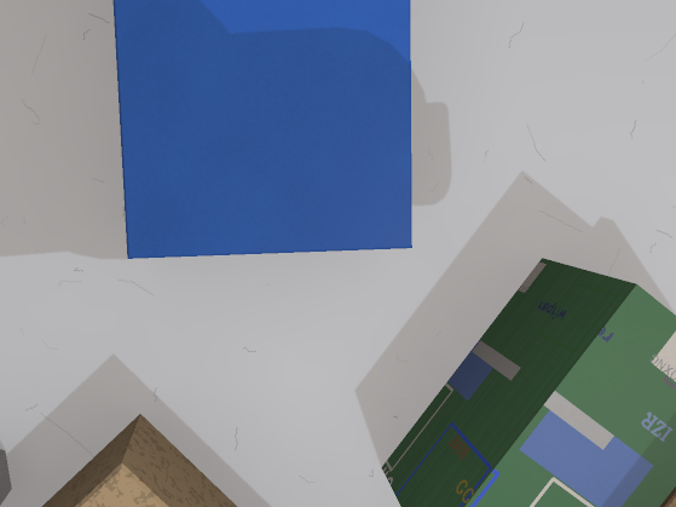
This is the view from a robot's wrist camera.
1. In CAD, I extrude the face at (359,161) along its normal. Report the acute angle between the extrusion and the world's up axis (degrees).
About 0°.
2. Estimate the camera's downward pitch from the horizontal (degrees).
About 79°.
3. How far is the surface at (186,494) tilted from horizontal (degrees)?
About 90°.
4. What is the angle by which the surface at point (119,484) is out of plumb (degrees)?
About 90°.
